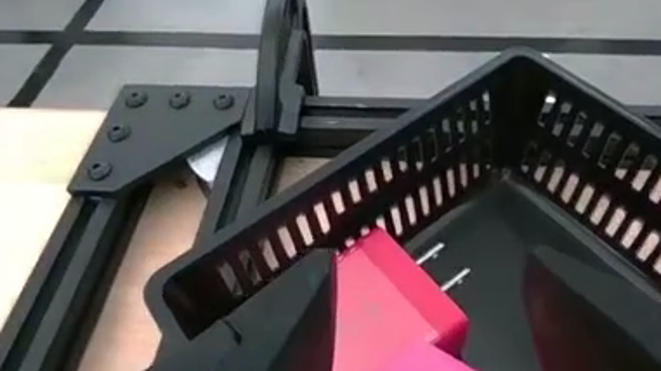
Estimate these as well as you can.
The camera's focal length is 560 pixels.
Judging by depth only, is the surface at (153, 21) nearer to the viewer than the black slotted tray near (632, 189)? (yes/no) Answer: No.
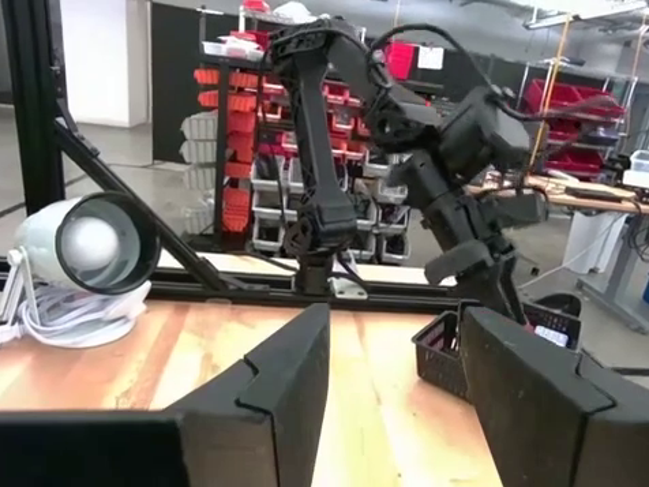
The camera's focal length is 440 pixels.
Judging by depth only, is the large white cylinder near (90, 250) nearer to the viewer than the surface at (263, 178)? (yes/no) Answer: Yes.
